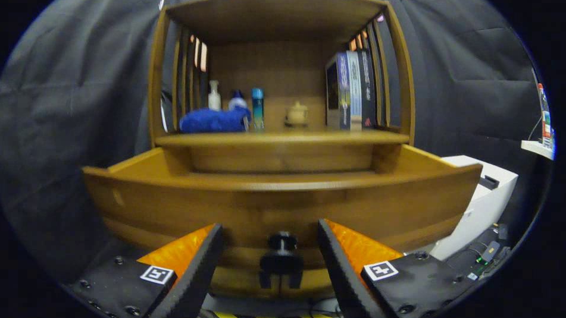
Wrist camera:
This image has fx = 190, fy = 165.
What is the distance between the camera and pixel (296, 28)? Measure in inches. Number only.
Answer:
20
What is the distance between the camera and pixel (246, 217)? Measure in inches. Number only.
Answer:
6
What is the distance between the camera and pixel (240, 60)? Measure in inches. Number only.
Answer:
26
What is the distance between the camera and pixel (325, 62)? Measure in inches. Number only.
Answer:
26
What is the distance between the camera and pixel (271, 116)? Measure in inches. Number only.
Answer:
28
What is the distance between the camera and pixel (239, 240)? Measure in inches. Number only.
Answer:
6
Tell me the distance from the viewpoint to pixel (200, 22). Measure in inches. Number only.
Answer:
16
